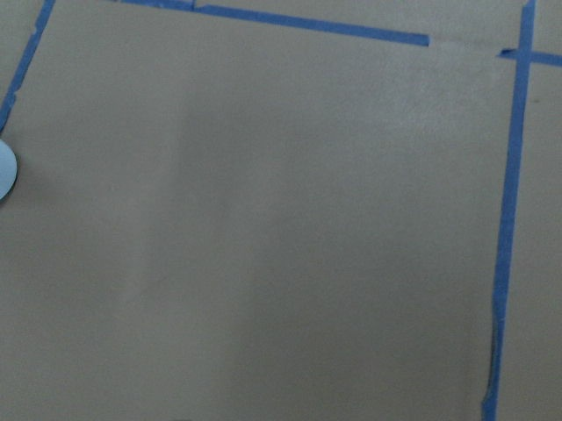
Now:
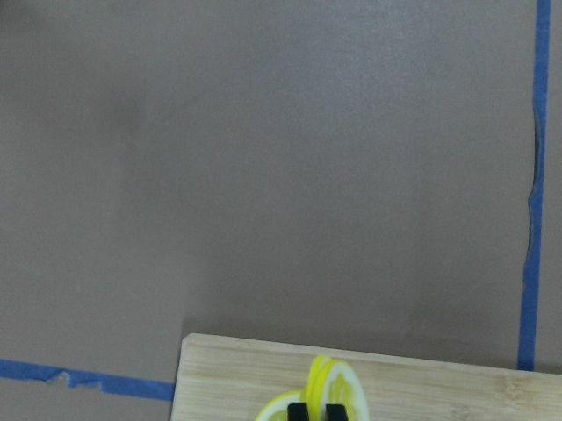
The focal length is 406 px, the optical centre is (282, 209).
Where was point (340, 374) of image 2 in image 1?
out of view
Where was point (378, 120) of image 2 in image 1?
[335, 308]
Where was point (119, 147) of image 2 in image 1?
[97, 317]
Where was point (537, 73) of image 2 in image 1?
[499, 268]
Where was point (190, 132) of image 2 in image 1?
[160, 307]
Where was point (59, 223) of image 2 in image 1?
[37, 384]
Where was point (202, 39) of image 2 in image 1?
[180, 217]
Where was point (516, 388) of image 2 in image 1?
out of view
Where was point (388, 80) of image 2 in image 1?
[348, 267]
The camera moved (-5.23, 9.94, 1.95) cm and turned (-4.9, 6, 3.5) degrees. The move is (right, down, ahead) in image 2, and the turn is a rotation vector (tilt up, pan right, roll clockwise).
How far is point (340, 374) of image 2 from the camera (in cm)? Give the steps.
Same point in image 1: out of view, so can't triangulate
Estimated depth: about 21.2 cm
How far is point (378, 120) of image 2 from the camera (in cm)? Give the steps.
Same point in image 1: (335, 308)
Lens distortion: small
Corrected for the turn = (335, 308) rotated by (4.9, -6, -3.5) degrees = (296, 269)
Disparity in y = 269 - 120 = 149 px
Pixels from centre = 269 - 209 = 60 px
Depth = (focal length * move down - pixels from centre * move ahead) / disparity = (406 * 9.94 - 60 * 1.95) / 149 = (4035.64 - 117) / 149 = 3918.64 / 149 = 26.3 cm
